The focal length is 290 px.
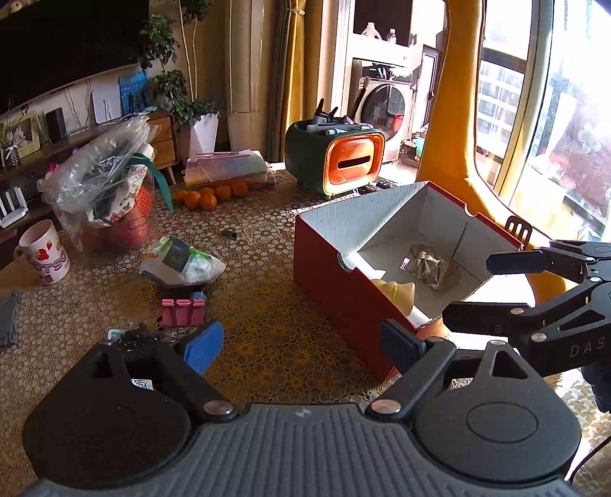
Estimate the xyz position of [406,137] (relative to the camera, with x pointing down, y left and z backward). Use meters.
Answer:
(-1.010, -0.902, -2.211)

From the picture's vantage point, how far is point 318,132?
537 mm

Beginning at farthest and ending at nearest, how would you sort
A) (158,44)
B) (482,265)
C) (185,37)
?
(185,37) → (158,44) → (482,265)

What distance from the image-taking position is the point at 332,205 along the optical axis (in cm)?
38.2

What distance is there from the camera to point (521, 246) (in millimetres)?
338

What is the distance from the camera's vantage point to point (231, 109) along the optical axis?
1640 millimetres

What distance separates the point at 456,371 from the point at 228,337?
305mm

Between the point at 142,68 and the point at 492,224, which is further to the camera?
the point at 142,68

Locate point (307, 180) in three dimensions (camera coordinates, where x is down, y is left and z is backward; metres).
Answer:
(-0.157, -0.012, -0.593)

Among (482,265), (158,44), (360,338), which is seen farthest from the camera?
(158,44)

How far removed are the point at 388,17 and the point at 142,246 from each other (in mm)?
2375

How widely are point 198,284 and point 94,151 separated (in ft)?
0.97

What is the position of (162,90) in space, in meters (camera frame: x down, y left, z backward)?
(-1.031, 0.878, -1.427)

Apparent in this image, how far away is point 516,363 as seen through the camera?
6.5 centimetres

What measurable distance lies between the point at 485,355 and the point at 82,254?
60.6 cm

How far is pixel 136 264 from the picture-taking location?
430 millimetres

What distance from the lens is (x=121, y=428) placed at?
4.5 centimetres

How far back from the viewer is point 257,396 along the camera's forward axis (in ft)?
0.92

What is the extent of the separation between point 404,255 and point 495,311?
1.159 ft

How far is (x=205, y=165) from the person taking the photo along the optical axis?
0.62 m

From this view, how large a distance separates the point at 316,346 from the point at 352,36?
72.69 inches

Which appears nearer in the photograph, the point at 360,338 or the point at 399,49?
the point at 360,338

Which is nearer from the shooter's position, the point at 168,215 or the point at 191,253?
the point at 191,253
